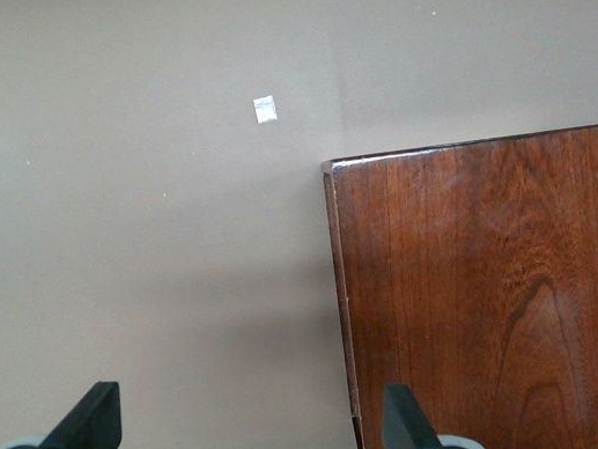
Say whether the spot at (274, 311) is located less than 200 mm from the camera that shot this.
no
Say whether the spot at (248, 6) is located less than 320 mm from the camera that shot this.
no
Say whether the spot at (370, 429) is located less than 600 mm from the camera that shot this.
yes
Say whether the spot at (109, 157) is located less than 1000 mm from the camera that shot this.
yes
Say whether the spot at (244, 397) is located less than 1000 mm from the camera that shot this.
yes
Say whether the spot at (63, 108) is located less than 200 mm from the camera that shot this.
no
